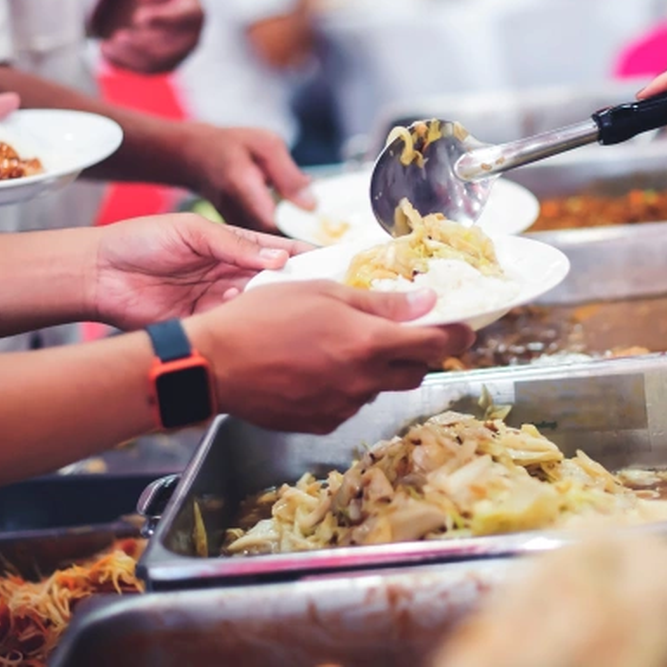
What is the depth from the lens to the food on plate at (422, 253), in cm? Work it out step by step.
Edge pixels: (345, 278), (520, 286)
True size across the line of sight ≈ 29.2 cm
Apparent size = √((520 − 345)² + (286 − 278)²) = 175 px
Focal length ≈ 1030 px
Distance = focal length × true size ÷ apparent size = 1030 × 29.2 ÷ 175 = 171.9 cm
